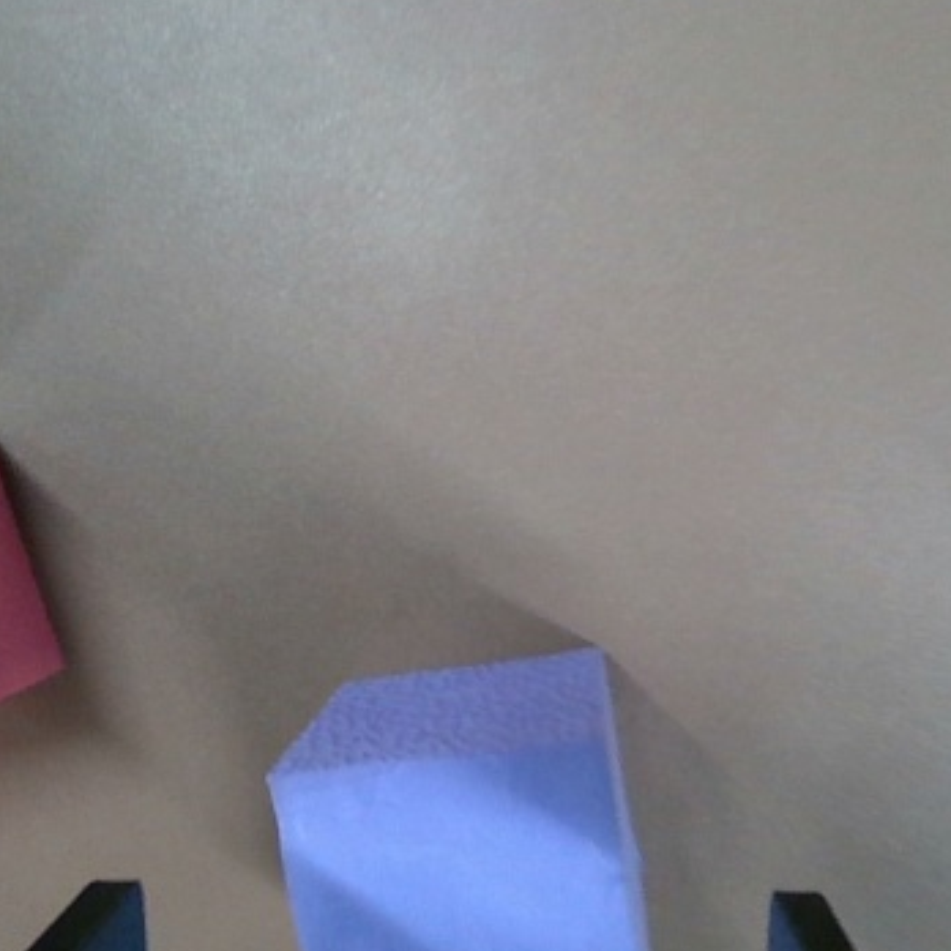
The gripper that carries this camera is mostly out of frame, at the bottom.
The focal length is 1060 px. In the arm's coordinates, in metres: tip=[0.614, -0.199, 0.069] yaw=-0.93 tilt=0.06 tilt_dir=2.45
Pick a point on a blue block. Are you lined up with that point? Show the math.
Blue block: at (457, 848)
Spot straight below the gripper: (470, 901)
Error right in the image: about -0.002 m
Error up in the image: about 0.009 m
Image right, in the arm's axes = (cos(yaw), sin(yaw)) = (cos(-0.93), sin(-0.93)) = (0.598, -0.802)
Image up, in the arm's axes = (-sin(yaw), cos(yaw)) = (0.802, 0.598)
Move = error right * image right + error up * image up = -0.002 * (0.598, -0.802) + 0.009 * (0.802, 0.598) = (0.006, 0.007) m
Target = tip + move = (0.614, -0.199) + (0.006, 0.007) = (0.620, -0.192) m
Length of the move = sqrt(0.006^2 + 0.007^2) = 0.009 m
Lined up (within 0.02 m)? 0.009 < 0.02, so yes
